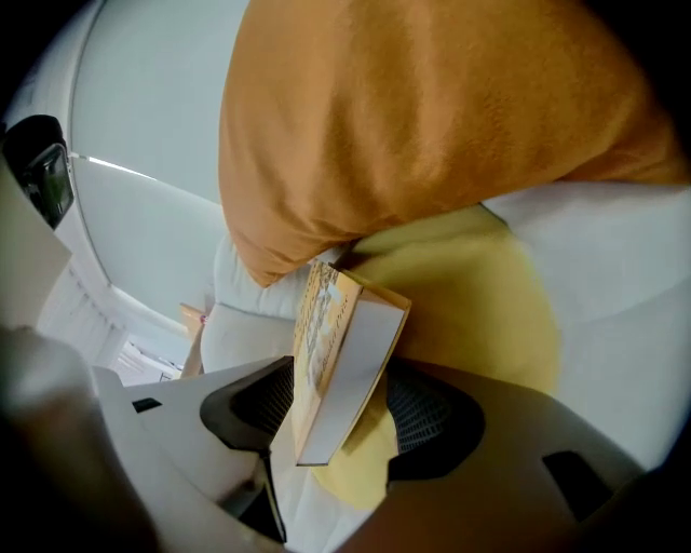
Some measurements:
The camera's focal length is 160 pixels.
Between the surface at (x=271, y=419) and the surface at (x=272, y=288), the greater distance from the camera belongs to the surface at (x=272, y=288).
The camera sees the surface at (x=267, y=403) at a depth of 6.3 centimeters.
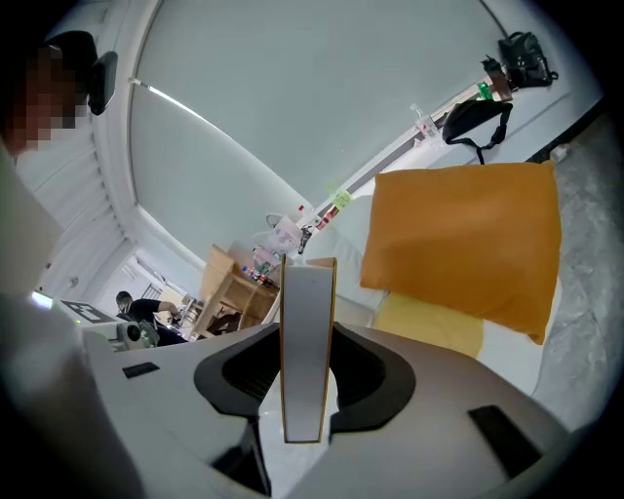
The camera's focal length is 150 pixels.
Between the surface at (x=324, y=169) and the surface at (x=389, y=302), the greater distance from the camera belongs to the surface at (x=324, y=169).
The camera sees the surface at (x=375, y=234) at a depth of 43.5 centimeters.
